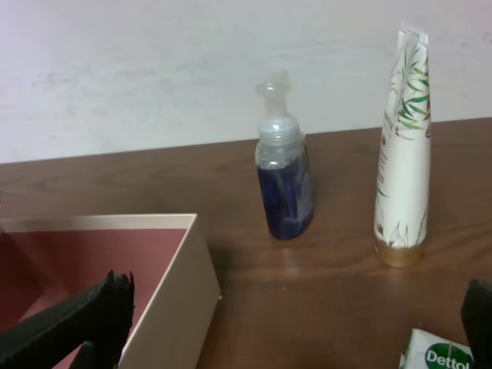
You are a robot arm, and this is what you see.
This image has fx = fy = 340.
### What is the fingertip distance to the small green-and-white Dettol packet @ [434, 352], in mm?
169

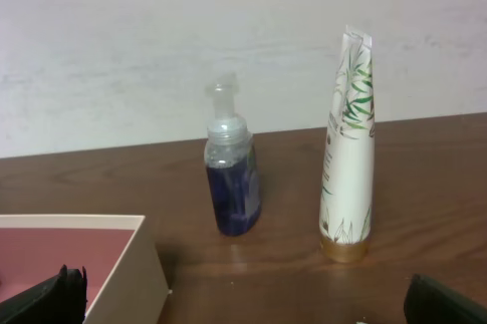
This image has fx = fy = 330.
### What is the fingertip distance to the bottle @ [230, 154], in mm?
239

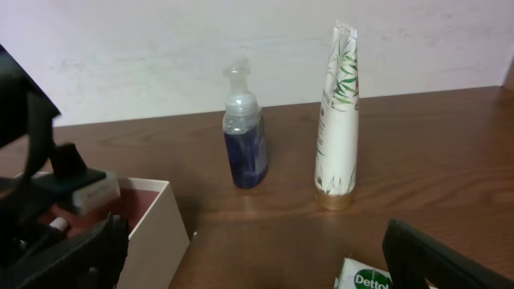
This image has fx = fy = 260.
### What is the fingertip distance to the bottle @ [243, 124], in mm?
239

